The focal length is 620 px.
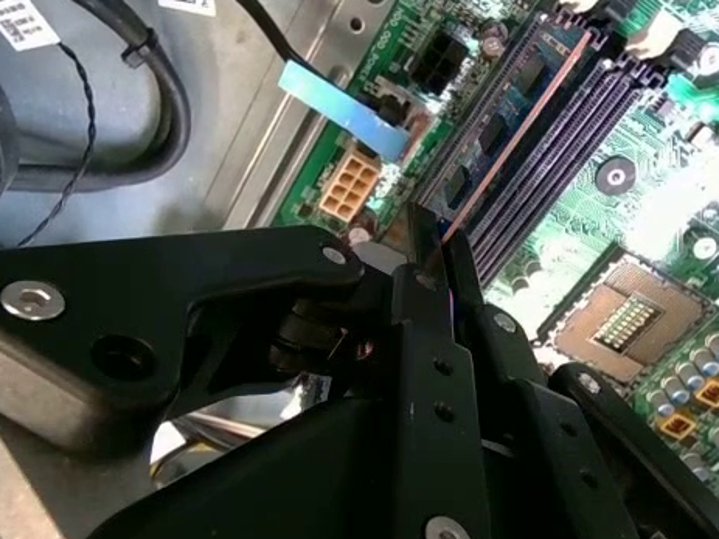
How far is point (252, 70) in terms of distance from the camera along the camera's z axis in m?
0.182

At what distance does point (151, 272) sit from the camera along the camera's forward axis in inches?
3.39

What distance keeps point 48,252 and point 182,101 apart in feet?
0.362

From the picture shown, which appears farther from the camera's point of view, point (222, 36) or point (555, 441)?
point (222, 36)

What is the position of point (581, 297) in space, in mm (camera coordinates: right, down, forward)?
(72, 9, 196)

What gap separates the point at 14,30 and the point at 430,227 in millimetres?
126

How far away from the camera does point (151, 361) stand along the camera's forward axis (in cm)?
7.3

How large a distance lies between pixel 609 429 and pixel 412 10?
113 millimetres

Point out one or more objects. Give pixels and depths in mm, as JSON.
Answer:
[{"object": "ram", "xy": [502, 143], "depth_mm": 169}]

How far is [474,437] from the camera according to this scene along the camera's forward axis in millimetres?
80

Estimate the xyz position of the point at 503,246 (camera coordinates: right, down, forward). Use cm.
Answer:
(4.4, -0.7, 18.4)

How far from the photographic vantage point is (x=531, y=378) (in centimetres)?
10.9

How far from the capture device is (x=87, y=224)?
20.9 centimetres

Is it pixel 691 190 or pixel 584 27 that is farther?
pixel 691 190

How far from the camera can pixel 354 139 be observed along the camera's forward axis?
166 mm

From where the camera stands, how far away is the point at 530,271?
0.637 feet

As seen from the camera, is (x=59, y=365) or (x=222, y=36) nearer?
(x=59, y=365)

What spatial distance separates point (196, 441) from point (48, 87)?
0.132 meters
